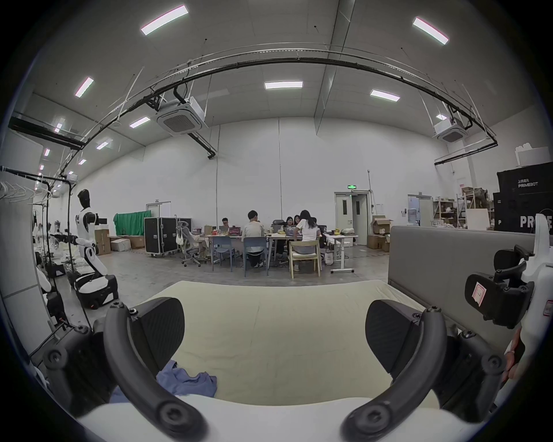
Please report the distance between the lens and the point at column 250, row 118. 6049 mm
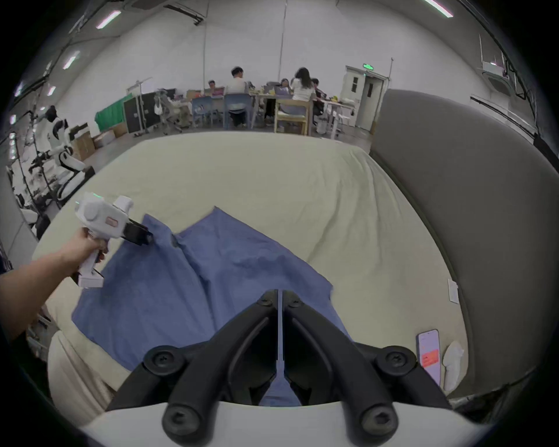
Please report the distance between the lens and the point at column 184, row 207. 455 mm
